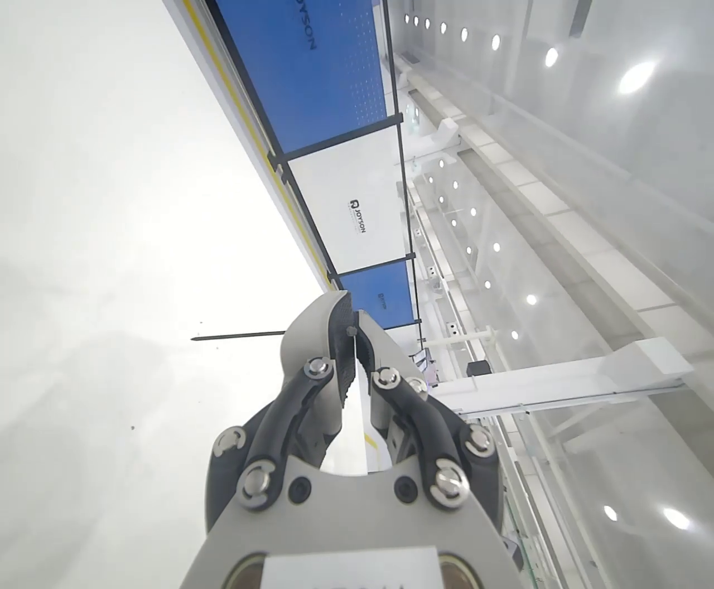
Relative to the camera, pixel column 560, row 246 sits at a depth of 11.6ft.
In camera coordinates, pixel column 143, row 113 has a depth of 0.7ft.
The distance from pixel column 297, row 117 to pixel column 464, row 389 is 12.8ft.
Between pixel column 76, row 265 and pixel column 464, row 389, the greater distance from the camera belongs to pixel column 464, row 389.
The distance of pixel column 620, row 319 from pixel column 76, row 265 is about 14.0ft.
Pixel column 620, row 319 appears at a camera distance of 9.4ft.
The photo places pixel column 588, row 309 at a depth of 10.7ft.
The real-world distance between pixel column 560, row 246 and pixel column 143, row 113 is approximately 15.2ft.
